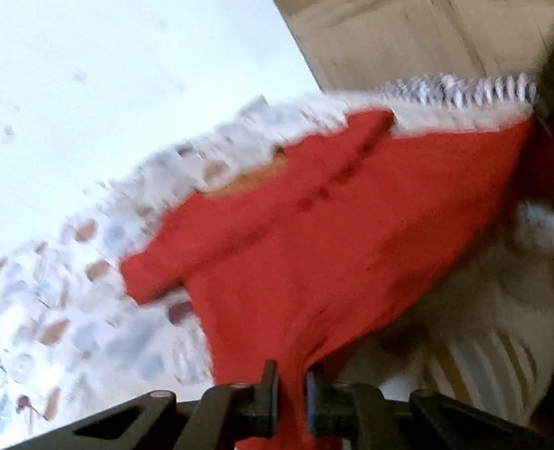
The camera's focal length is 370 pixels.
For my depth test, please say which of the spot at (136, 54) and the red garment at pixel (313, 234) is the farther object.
spot at (136, 54)
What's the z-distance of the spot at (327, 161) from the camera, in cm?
47.0
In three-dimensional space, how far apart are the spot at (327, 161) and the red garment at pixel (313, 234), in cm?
15.7
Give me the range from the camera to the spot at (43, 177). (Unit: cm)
137.1
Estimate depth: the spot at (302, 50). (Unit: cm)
165.9
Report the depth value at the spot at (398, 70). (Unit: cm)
120.6
